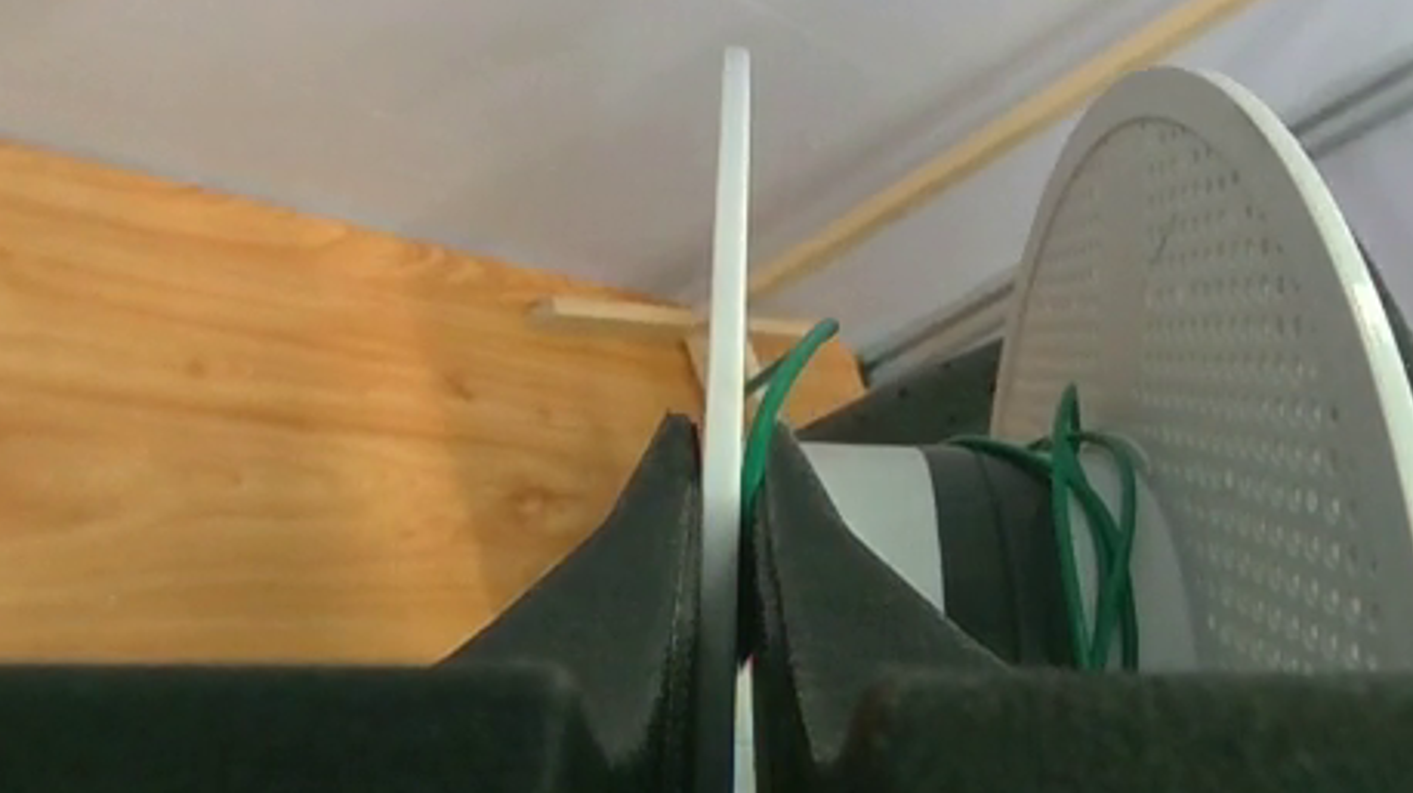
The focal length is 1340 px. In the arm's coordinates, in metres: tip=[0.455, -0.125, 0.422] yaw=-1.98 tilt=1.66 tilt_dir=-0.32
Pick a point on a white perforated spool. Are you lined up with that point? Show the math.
White perforated spool: at (1192, 313)
Where the gripper would land if lowered vertically: below the picture
Gap right in the picture: about 0.046 m
Gap up in the picture: about 0.029 m
Picture right, in the arm's axes = (cos(yaw), sin(yaw)) = (cos(-1.98), sin(-1.98)) = (-0.398, -0.917)
Picture up, in the arm's axes = (-sin(yaw), cos(yaw)) = (0.917, -0.398)
Move = gap right * picture right + gap up * picture up = 0.046 * (-0.398, -0.917) + 0.029 * (0.917, -0.398) = (0.008, -0.054) m
New position = tip + move = (0.455, -0.125) + (0.008, -0.054) = (0.463, -0.179) m
Length of the move = sqrt(0.008^2 + (-0.054)^2) = 0.055 m
Lined up (within 0.02 m)? 0.055 >= 0.02, so no
